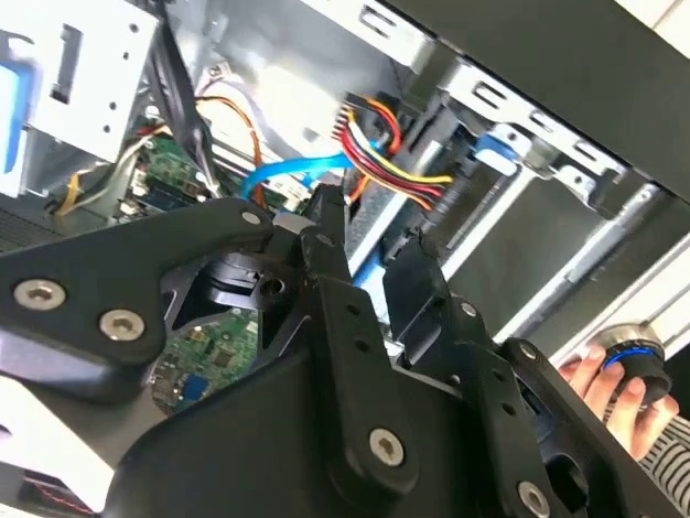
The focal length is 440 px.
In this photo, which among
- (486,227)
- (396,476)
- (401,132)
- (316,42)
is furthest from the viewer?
(316,42)

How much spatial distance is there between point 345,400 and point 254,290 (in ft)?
0.154

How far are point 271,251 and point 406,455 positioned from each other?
6.4 cm

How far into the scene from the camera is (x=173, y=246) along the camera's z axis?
0.086 metres

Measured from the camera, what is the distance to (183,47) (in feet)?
0.815

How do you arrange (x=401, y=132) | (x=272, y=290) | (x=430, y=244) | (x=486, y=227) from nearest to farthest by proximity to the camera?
(x=272, y=290) < (x=430, y=244) < (x=486, y=227) < (x=401, y=132)

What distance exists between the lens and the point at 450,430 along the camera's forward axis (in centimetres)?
8.1

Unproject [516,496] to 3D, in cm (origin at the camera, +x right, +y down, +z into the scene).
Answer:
(2.6, 3.6, 6.5)

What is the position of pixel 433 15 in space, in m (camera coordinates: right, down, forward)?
(0.028, -0.078, 0.139)

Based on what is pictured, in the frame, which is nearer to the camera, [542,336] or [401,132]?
[542,336]

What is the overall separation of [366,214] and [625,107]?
0.126 metres

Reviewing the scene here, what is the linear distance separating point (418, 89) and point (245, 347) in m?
0.334

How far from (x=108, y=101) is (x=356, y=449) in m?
0.165

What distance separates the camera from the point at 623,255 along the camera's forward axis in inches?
7.24

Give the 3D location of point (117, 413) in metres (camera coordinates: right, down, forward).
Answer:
(-0.033, 0.023, 0.063)

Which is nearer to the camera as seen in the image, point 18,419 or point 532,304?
point 18,419

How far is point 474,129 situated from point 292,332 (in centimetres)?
12.5

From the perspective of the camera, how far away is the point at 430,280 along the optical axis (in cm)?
13.1

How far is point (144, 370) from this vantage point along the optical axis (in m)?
0.064

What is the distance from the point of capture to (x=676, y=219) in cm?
17.5

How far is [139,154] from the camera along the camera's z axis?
32.4 cm

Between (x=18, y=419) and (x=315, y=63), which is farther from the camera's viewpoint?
(x=315, y=63)

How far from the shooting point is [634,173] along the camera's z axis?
0.561ft
